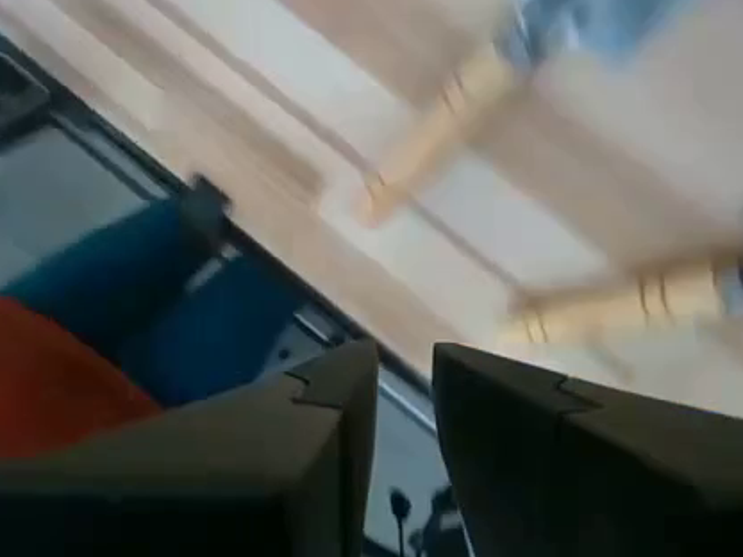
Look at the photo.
Side to side, the width of the trowel handle at column 486, row 77 is about 1.7 cm.
From where the picture was taken, the trowel handle at column 486, row 77 is about 19.5 cm away.
